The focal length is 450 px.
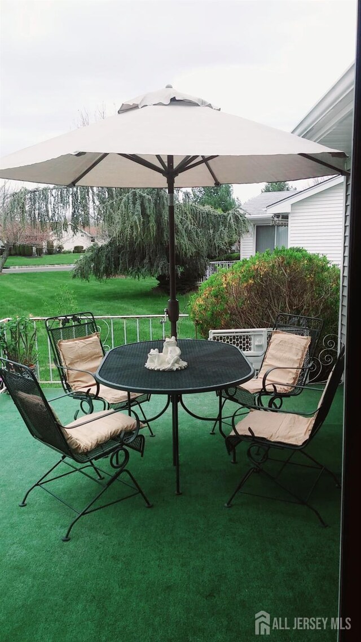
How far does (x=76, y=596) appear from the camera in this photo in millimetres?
2055

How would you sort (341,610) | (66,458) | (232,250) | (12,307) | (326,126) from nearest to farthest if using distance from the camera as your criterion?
(341,610) → (66,458) → (326,126) → (12,307) → (232,250)

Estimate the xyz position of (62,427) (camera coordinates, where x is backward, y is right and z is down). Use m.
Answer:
(-2.50, -0.66, 0.59)

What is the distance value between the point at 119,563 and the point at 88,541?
267 mm

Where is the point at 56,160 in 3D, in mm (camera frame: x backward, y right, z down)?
(-3377, -933, -1202)

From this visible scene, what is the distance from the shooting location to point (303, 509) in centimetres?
272

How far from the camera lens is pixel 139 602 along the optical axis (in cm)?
201

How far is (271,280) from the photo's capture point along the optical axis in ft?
18.7

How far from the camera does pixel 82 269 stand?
40.6 feet

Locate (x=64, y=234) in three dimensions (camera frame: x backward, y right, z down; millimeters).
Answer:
(-10797, -2794, -2070)

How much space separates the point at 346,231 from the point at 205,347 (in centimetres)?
222

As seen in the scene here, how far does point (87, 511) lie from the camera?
8.84 feet

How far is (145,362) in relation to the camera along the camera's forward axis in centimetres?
344

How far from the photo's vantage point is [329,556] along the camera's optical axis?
2297 millimetres

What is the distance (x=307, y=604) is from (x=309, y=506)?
27.4 inches

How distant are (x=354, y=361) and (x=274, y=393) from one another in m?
2.80

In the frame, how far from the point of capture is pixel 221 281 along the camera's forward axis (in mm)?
5992

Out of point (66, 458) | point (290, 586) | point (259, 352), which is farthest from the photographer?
point (259, 352)

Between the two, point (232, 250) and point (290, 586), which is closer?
point (290, 586)

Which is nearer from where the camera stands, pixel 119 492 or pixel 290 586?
pixel 290 586

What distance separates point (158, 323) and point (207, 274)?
7.47ft

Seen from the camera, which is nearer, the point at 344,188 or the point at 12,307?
the point at 344,188

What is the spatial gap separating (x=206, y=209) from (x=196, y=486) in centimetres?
1030
